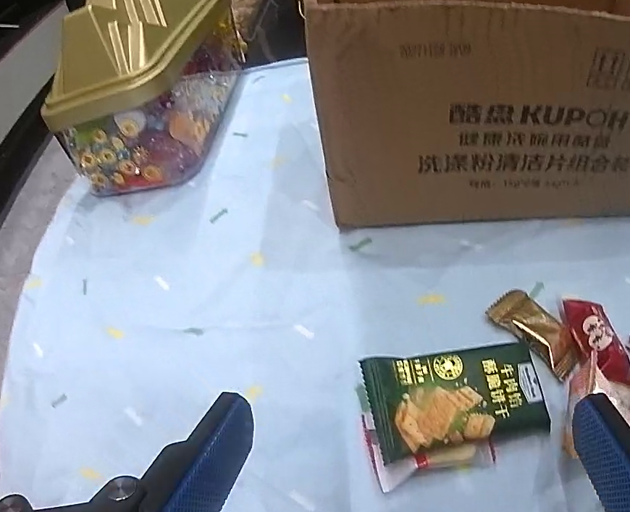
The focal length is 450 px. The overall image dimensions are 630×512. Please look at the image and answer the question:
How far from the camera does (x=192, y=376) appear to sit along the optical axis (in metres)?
0.248

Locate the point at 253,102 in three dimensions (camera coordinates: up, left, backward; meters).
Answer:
(0.148, 0.065, -0.414)

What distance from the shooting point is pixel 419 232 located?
0.281 m

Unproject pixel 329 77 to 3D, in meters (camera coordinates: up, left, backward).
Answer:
(0.085, -0.004, -0.201)

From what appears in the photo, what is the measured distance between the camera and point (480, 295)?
0.245 metres

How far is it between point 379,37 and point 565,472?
8.88 inches

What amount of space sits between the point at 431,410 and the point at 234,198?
0.215m

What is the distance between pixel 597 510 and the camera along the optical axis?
0.157 m

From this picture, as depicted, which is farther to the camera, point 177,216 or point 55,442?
point 177,216

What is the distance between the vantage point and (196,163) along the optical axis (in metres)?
0.359

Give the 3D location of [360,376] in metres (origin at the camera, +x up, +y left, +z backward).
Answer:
(-0.064, -0.023, -0.229)

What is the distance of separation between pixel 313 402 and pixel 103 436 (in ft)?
0.440

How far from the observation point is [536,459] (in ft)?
0.596

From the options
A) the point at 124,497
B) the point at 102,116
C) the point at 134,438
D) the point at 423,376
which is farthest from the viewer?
the point at 102,116

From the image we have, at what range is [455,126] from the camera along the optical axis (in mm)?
216

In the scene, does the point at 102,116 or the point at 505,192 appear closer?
the point at 505,192

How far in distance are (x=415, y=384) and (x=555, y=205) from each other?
154mm

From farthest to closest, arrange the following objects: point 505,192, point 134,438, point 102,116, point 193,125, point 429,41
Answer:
point 193,125, point 102,116, point 505,192, point 134,438, point 429,41

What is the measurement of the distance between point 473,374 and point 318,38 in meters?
0.173

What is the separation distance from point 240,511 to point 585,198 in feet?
0.906

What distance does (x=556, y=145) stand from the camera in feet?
0.712

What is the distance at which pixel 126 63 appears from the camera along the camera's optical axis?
11.12 inches

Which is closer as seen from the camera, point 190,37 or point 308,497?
point 308,497
